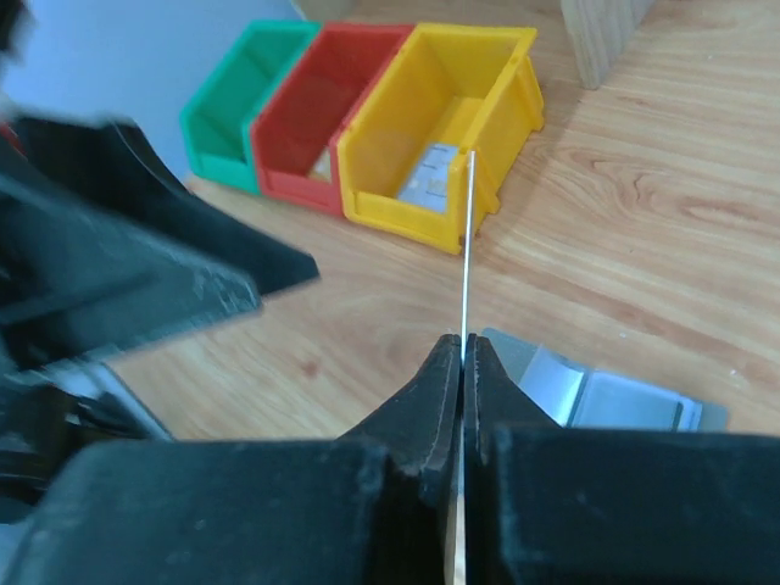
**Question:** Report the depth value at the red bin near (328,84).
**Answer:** 53.2 cm

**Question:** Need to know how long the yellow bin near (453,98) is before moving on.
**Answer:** 18.4 cm

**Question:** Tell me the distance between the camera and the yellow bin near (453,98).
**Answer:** 50.1 cm

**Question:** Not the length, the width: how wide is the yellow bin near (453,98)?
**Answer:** 13.0 cm

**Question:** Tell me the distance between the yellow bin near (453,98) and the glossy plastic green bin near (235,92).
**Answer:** 25.7 cm

